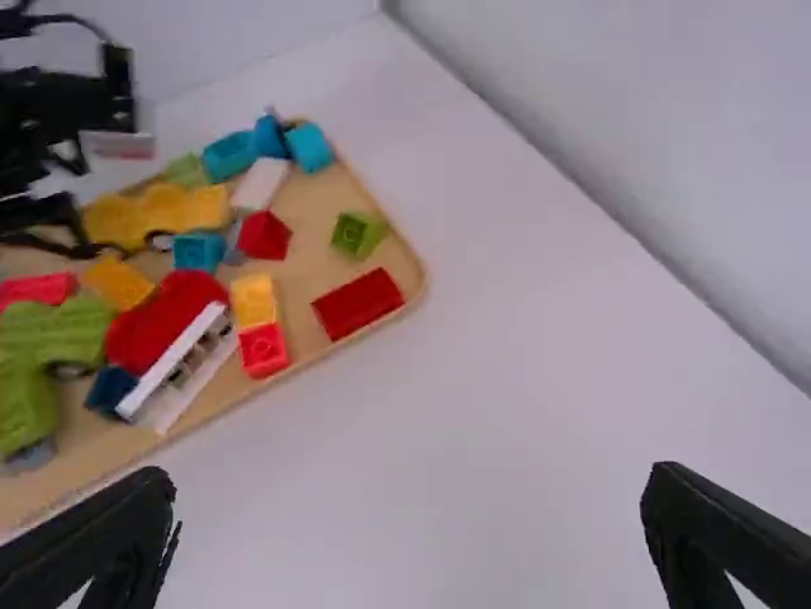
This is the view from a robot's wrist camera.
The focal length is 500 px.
(1) Give the horizontal offset in the image from the fingertips to the small yellow block seen at (119, 284).
Solution: For the small yellow block seen at (119, 284): 23.8 centimetres left.
(2) what move, relative to the hand itself, reaches the light-blue block seen at (308, 145)
Solution: About 9.6 centimetres left, 0.8 centimetres up and 42.3 centimetres forward.
(3) What forward distance along the gripper's pointing direction separates the fingertips from the red block seen at (350, 307)?
Solution: Approximately 27.2 centimetres.
(4) does the tan tray seen at (96, 447) fall within 22 centimetres of gripper tips
True or false?
Solution: False.
(5) Quick check: fingertips to the small yellow block seen at (119, 284), along the approach axis, how far?
Solution: About 30.3 centimetres, forward only.
(6) Which direction, left or right, aligns the end effector with the red block seen at (350, 307)?
Solution: Left for the red block seen at (350, 307).
